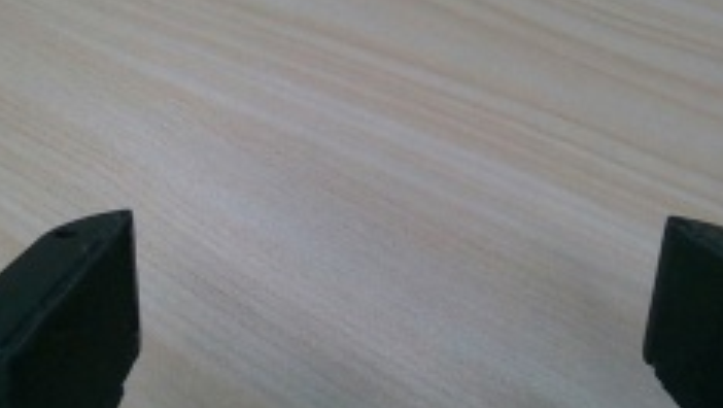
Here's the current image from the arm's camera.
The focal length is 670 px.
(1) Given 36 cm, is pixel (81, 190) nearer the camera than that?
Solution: yes
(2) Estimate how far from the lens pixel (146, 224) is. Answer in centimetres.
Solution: 14.5 cm
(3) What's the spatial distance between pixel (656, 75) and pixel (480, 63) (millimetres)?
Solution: 44 mm
